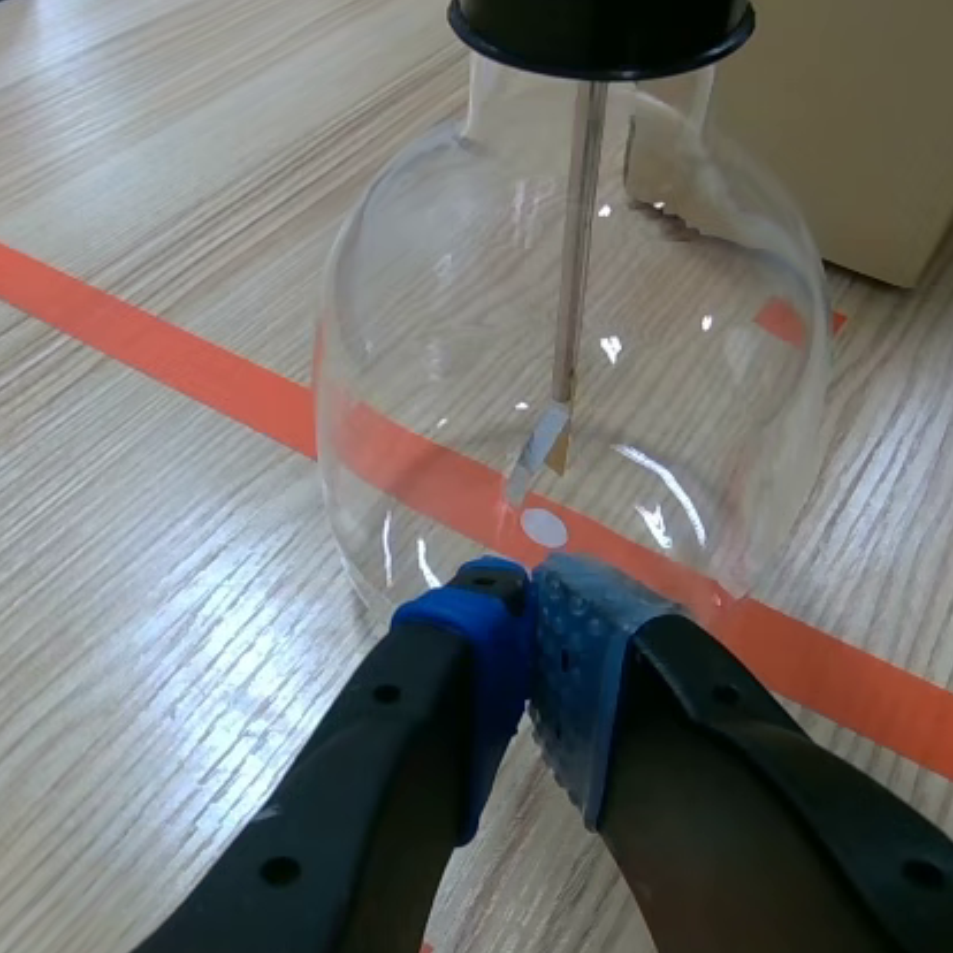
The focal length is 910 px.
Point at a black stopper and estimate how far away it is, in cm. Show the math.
Location: (576, 35)
Opposite edges: (459, 35), (749, 35)
Apparent size = 749 − 459 = 290 px
True size ≈ 3.7 cm
Distance = focal length × true size / apparent size = 910 × 3.7 / 290 = 11.6 cm
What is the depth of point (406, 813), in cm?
9.4
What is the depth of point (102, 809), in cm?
17.0
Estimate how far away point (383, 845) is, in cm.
8.4
